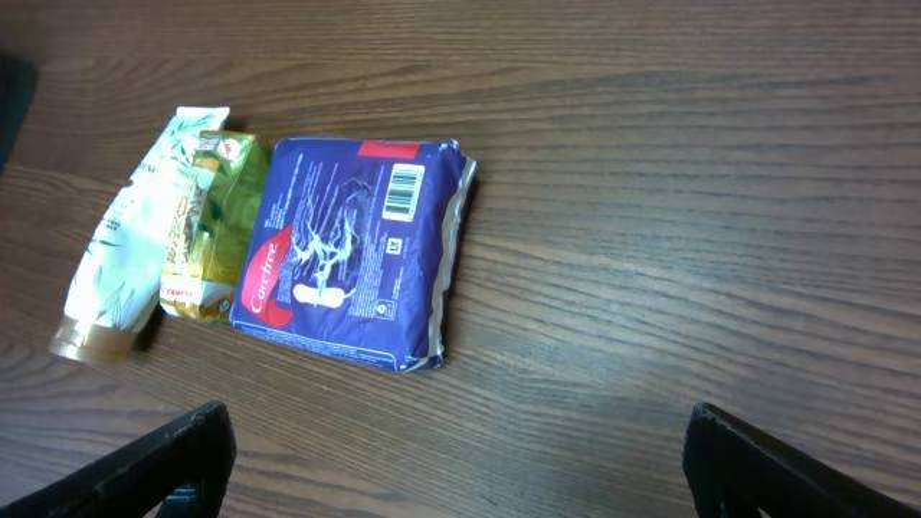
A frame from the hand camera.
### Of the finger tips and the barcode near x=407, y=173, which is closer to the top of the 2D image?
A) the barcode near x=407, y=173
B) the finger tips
A)

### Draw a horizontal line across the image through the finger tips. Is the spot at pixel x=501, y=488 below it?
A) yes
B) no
A)

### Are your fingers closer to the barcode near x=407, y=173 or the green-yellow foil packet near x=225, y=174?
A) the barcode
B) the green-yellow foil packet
A)

